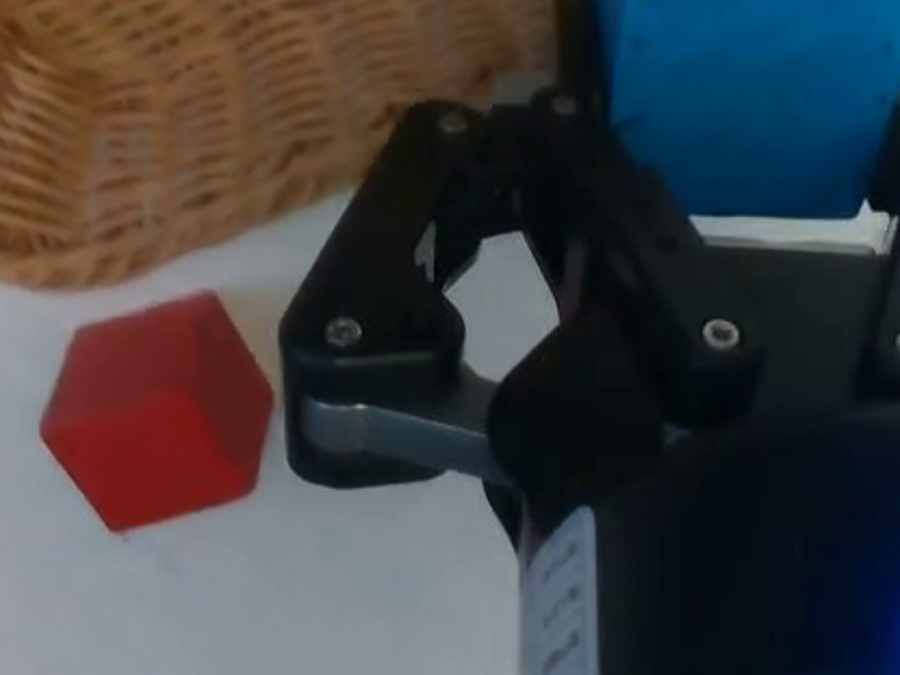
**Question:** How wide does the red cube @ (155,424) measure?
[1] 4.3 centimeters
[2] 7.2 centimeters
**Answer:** [2]

